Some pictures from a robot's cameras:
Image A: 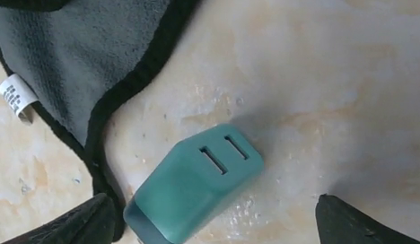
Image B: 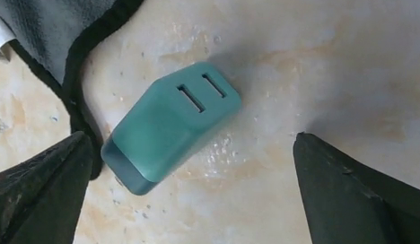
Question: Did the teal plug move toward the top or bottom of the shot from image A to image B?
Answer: top

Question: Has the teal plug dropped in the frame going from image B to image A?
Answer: yes

